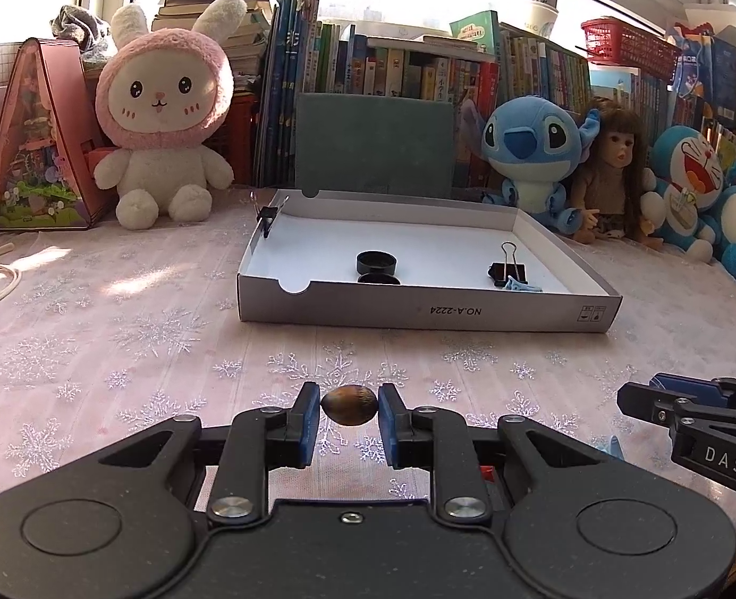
Would you say the spot at pixel (251, 210) lies more than 90 centimetres from where the camera is? (yes/no)
no
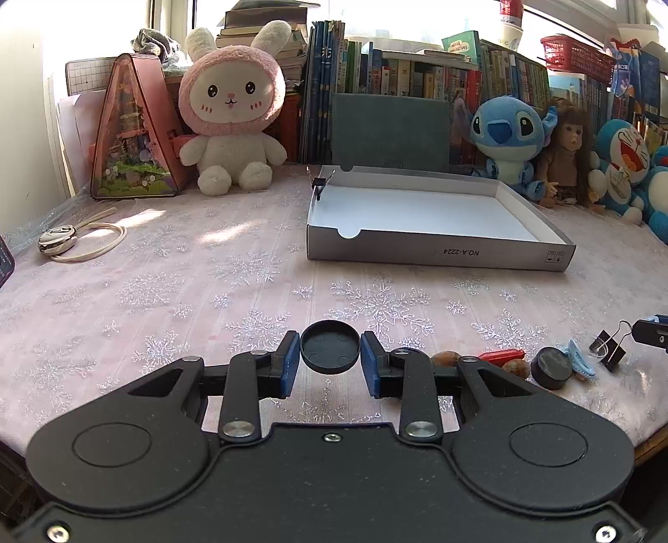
Would you say the spot at pixel (129, 248) lies more than 70 centimetres from where the camera is? (yes/no)
no
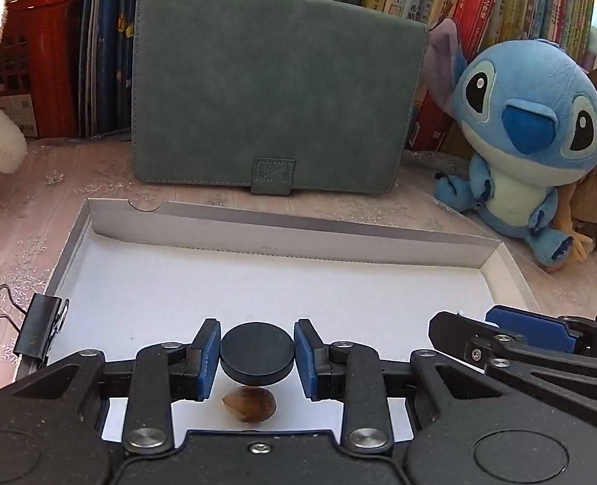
Would you say the spot at pixel (92, 370) lies more than 3.4 centimetres from where the camera is? (yes/no)
yes
